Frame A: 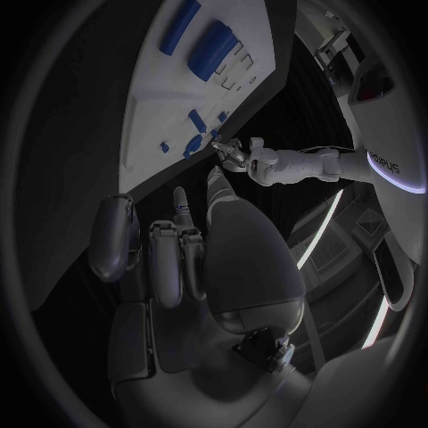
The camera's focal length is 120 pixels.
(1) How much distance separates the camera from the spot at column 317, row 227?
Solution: From where the picture was taken, the spot at column 317, row 227 is about 1985 mm away.
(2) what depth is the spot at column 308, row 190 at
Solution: The camera sees the spot at column 308, row 190 at a depth of 1050 mm.
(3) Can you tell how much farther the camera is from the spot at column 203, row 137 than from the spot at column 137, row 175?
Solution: The spot at column 203, row 137 is more remote from the camera than the spot at column 137, row 175 by 146 mm.
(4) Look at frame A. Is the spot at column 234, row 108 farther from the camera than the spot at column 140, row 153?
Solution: Yes.
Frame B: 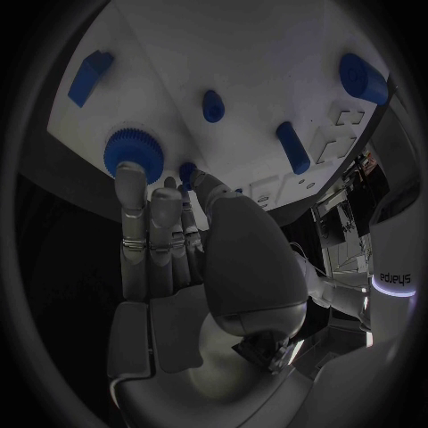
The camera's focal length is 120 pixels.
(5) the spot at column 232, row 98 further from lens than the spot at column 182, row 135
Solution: No.
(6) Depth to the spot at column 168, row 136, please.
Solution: Along the camera's viewing axis, the spot at column 168, row 136 is 97 mm out.
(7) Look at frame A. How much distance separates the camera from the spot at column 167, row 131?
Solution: The spot at column 167, row 131 sits 183 mm from the camera.
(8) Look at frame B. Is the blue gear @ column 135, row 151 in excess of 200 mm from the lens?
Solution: No.
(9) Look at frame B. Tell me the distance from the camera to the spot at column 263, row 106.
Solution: Along the camera's viewing axis, the spot at column 263, row 106 is 74 mm out.
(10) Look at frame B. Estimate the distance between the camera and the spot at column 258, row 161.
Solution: In camera coordinates, the spot at column 258, row 161 has a depth of 129 mm.
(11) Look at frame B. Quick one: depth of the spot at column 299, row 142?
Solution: The spot at column 299, row 142 has a depth from the camera of 79 mm.
